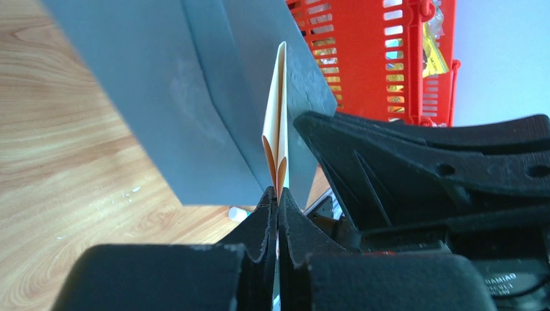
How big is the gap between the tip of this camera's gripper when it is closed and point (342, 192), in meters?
0.046

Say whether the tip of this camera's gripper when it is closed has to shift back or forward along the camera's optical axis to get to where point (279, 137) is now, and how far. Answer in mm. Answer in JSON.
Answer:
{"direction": "back", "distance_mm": 21}

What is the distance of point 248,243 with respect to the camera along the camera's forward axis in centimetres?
7.7

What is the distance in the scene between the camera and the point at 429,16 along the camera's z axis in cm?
32.2

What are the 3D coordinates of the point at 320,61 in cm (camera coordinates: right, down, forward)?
(6.5, -15.9, 45.8)

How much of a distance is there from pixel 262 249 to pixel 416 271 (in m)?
0.045

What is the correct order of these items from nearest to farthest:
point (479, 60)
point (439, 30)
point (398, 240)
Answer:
1. point (398, 240)
2. point (439, 30)
3. point (479, 60)

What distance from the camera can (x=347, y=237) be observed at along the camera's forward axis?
1.841 ft

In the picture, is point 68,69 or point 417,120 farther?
point 417,120

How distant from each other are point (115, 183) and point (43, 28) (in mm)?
152

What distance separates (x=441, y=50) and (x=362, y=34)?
0.298 metres

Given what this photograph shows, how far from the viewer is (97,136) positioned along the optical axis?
277 mm

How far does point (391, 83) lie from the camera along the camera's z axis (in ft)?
1.301

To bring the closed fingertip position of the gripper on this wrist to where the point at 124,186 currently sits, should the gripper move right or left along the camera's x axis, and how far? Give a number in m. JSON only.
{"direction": "left", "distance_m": 0.168}

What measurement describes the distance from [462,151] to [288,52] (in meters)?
0.100

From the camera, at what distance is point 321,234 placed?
86 millimetres

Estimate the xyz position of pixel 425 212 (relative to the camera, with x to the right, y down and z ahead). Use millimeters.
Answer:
(76, 28, 145)

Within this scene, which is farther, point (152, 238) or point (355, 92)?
point (355, 92)

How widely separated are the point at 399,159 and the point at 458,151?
1.18 inches

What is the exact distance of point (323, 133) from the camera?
157 millimetres

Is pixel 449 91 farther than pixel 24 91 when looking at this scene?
Yes

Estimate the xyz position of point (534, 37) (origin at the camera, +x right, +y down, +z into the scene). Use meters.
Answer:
(0.489, -0.231, 0.534)

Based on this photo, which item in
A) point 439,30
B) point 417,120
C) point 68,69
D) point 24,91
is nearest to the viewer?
point 24,91

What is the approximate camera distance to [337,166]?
167mm

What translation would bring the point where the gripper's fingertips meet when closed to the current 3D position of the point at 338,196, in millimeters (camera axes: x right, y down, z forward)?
(37, 6, 23)

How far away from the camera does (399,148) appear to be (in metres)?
0.141

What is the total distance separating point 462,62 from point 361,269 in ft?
2.422
